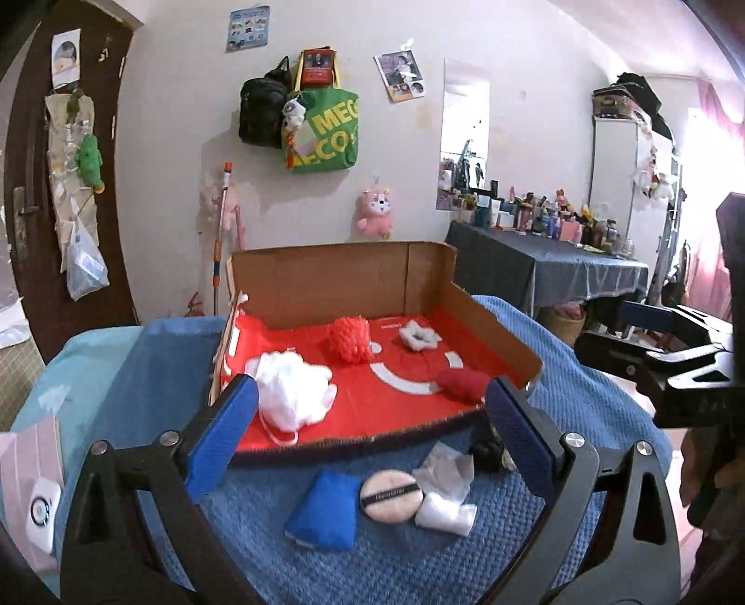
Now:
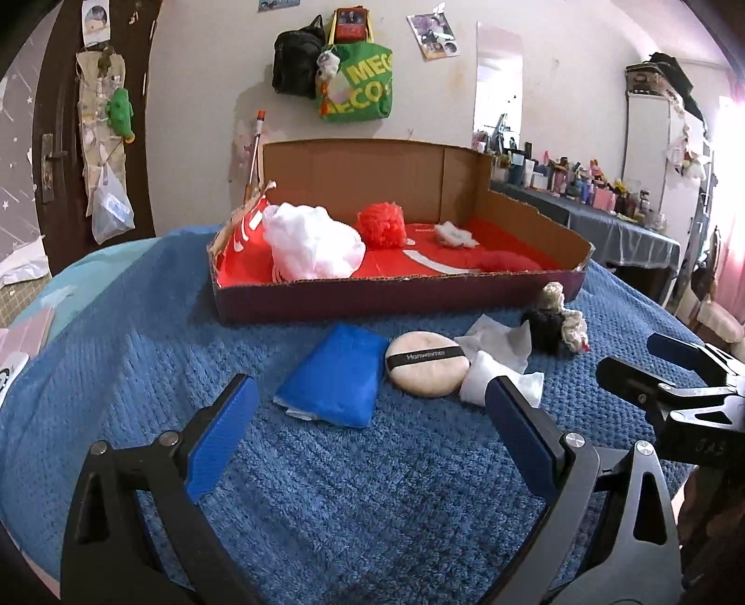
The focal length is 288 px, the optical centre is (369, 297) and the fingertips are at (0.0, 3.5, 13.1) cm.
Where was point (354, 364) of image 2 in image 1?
[337, 506]
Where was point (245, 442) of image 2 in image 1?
[273, 565]
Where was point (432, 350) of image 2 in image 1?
[394, 489]
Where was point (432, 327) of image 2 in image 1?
[396, 461]
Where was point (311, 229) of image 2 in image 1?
[289, 390]
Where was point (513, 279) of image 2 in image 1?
[464, 416]
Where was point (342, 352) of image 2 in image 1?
[328, 497]
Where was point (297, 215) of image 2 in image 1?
[276, 373]
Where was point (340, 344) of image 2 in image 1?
[326, 490]
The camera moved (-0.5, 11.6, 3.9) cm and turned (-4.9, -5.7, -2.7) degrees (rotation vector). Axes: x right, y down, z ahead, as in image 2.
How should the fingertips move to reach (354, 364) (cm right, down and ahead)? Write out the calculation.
Same point in image 1: (337, 506)
Lens distortion: too large to triangulate
Estimated depth ≈ 17.0 cm
Right of the camera = (x - centre x) * depth / focal length = (354 - 369) * 17.0 / 288 = -0.9 cm
Down from the camera = (y - centre y) * depth / focal length = (364 - 297) * 17.0 / 288 = 4.0 cm
Offset = (right, down, depth) - fingertips = (-0.9, 4.0, 17.0) - (0.0, 3.5, 13.1) = (-0.9, 0.5, 3.9) cm
Between the fingers? no
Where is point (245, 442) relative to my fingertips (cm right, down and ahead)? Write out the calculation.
Same point in image 1: (273, 565)
Lens distortion: too large to triangulate
Estimated depth ≈ 12.3 cm
Right of the camera ≈ -6.3 cm
Down from the camera ≈ 7.4 cm
Offset = (right, down, depth) - fingertips = (-6.3, 7.4, 12.3) - (0.0, 3.5, 13.1) = (-6.3, 3.9, -0.8) cm
Between the fingers? no
